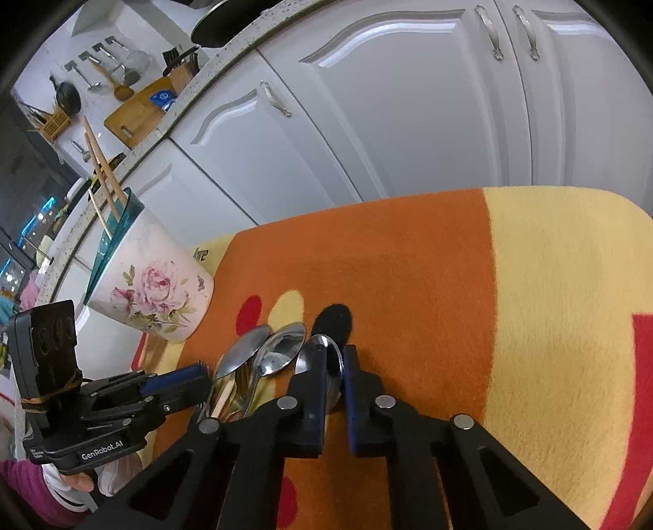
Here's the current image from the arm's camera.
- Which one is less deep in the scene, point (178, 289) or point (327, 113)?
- Point (178, 289)
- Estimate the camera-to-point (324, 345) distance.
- About 0.122 metres
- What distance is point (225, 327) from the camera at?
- About 0.201 metres
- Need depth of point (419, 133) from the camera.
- About 0.410 metres
